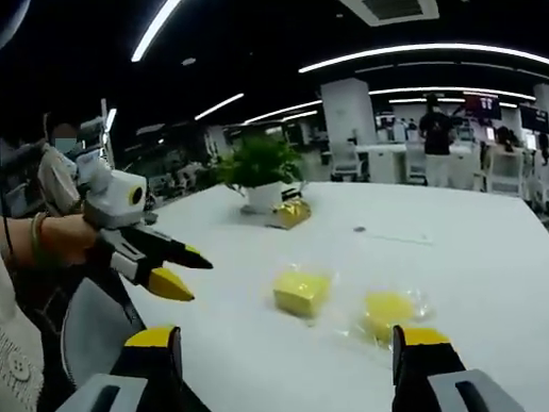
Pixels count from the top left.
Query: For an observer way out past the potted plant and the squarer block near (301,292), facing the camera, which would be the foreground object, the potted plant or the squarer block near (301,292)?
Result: the potted plant
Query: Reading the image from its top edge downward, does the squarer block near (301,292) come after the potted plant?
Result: yes
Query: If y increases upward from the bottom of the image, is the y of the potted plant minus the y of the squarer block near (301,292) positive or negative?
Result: positive
